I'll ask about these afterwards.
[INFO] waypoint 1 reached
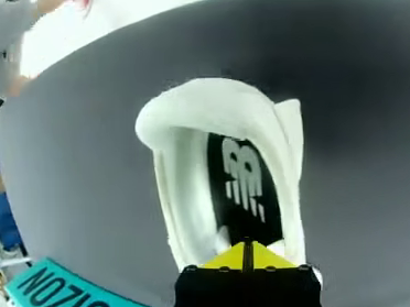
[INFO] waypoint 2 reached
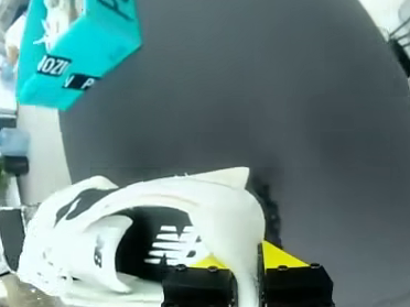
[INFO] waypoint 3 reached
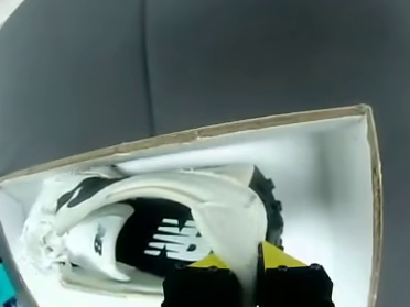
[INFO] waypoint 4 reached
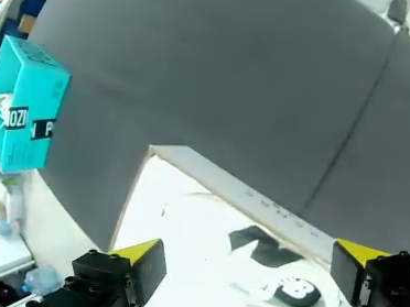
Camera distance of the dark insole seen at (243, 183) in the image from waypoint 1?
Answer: 15.6 cm
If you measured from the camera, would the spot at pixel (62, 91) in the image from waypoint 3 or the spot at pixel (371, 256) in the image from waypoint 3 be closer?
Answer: the spot at pixel (371, 256) in the image from waypoint 3
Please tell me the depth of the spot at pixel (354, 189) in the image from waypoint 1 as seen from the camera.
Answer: 16.6 cm
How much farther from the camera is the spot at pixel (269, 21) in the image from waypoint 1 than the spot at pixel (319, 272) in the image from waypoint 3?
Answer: 9.4 cm
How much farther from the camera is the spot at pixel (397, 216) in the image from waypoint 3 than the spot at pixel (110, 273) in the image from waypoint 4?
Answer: 9.9 cm
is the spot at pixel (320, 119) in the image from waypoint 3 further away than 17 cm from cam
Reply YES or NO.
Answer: NO
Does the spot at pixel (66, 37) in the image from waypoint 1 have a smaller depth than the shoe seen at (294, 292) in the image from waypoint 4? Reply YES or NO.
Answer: NO
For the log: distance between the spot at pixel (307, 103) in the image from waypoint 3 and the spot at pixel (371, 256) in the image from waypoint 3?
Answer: 13.8 cm
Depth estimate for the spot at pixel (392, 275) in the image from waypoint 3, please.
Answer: 17.1 cm
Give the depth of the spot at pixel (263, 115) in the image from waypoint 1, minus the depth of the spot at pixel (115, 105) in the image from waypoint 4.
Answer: -34.1 cm
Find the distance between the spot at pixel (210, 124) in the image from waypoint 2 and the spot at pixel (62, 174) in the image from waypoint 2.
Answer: 49.9 cm
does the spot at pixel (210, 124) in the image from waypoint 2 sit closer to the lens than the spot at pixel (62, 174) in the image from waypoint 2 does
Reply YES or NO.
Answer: YES
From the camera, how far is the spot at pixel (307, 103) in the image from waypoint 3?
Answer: 18.7 cm
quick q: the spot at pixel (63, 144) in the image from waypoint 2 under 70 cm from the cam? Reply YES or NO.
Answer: YES
